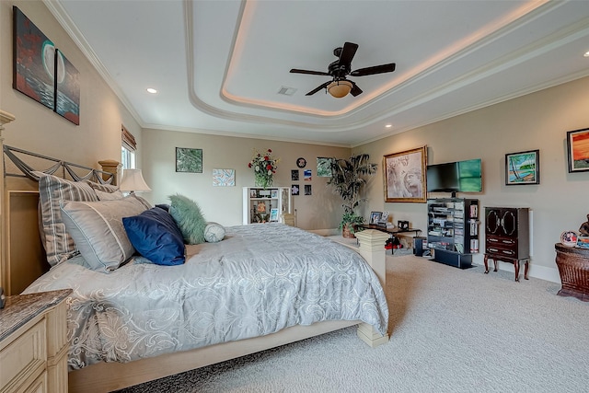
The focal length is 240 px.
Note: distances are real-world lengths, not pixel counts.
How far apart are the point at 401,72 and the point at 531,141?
1991 mm

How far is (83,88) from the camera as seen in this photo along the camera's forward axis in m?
2.19

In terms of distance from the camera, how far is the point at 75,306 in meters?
1.10

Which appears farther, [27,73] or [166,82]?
[166,82]

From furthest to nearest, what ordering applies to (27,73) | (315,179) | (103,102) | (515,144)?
(315,179)
(515,144)
(103,102)
(27,73)

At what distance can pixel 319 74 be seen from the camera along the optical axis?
2564mm

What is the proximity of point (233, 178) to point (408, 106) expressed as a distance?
363cm

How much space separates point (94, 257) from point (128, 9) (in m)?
1.83

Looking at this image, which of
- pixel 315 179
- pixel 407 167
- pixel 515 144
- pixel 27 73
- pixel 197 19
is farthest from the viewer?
pixel 315 179

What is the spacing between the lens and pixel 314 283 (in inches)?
61.2

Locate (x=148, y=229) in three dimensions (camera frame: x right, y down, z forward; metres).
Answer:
(-0.89, 0.20, 1.46)

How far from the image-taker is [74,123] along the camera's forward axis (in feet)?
6.53

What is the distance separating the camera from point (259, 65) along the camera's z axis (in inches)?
117

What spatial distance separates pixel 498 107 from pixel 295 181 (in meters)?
3.96

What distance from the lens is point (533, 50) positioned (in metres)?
2.41

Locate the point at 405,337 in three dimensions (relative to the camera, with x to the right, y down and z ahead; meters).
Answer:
(0.86, 1.09, 1.86)

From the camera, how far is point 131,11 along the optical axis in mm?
1824

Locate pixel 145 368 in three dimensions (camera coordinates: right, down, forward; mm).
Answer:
(-795, 921, 1277)

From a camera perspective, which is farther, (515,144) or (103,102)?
(515,144)

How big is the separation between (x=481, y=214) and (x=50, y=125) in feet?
17.0

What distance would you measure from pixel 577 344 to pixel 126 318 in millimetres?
3001

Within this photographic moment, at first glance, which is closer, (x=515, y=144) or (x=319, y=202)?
(x=515, y=144)

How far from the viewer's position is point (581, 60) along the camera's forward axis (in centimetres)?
253
